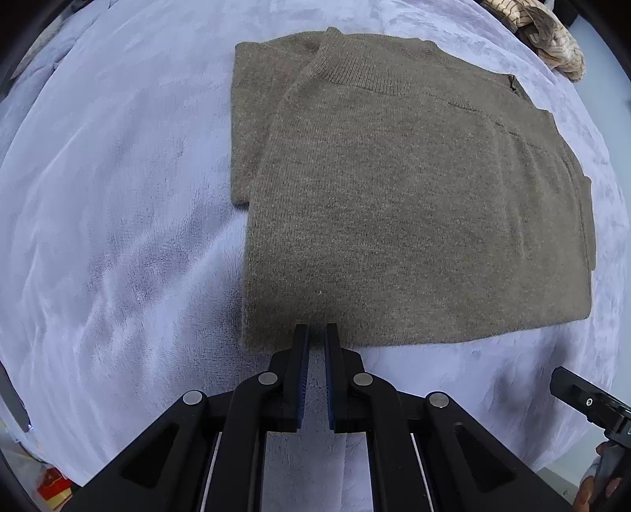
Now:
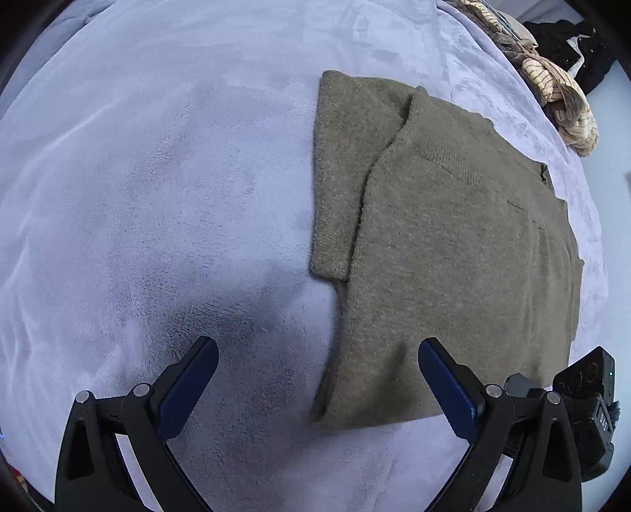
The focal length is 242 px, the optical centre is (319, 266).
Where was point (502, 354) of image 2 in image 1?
[481, 272]
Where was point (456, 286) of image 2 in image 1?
[382, 188]
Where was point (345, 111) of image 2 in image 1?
[248, 69]
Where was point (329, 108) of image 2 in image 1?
[233, 71]
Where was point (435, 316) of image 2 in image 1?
[353, 219]
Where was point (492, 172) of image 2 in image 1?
[431, 82]
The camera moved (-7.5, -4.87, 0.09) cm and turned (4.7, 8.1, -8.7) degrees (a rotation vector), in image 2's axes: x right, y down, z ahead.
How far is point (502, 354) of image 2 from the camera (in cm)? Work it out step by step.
In image 1: (481, 272)
Lens distortion: too large to triangulate
Estimated depth ≈ 17.0 cm
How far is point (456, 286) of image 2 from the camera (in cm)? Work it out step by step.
In image 1: (382, 188)
Lens distortion: too large to triangulate
Estimated depth ≈ 15.7 cm
